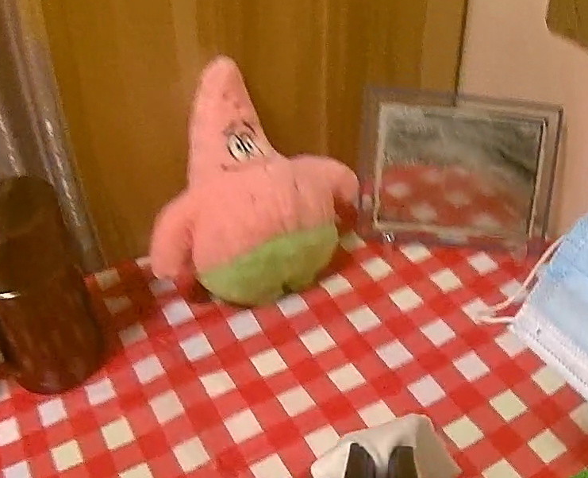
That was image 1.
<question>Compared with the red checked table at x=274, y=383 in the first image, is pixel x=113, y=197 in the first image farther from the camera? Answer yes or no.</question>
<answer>Yes</answer>
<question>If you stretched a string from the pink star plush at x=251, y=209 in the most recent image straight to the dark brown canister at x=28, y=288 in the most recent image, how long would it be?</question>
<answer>About 21.9 cm</answer>
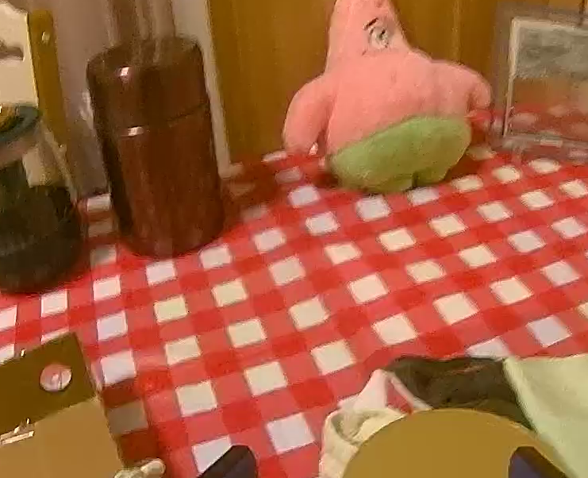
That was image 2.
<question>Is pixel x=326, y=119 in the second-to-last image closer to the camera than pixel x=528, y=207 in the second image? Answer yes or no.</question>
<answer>No</answer>
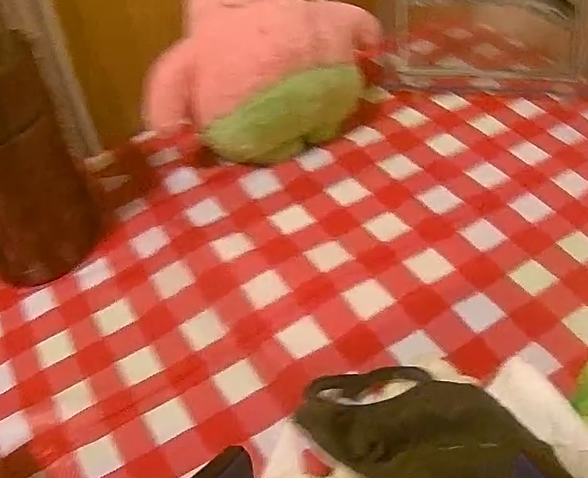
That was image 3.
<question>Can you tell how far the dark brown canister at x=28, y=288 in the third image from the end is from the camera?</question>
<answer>About 48.8 cm</answer>
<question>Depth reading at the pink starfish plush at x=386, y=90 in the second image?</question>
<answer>About 55.5 cm</answer>
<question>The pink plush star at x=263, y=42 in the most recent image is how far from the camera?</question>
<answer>About 47.0 cm</answer>
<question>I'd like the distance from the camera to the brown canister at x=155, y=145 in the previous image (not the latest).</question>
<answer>About 51.6 cm</answer>
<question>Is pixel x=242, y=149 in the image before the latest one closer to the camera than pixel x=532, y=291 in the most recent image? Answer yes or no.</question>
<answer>No</answer>
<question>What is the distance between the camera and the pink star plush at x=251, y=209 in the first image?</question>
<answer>About 56.3 cm</answer>
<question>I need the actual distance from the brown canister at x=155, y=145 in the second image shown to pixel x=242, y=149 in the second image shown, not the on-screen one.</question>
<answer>About 20.3 cm</answer>
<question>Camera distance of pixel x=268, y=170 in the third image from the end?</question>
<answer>About 58.4 cm</answer>
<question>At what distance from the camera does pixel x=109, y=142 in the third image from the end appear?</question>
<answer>About 61.2 cm</answer>
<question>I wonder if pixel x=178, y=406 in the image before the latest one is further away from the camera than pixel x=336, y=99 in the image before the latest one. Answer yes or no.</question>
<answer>No</answer>
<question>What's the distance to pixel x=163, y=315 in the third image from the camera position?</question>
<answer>About 43.7 cm</answer>
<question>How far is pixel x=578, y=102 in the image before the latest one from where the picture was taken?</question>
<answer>About 60.8 cm</answer>
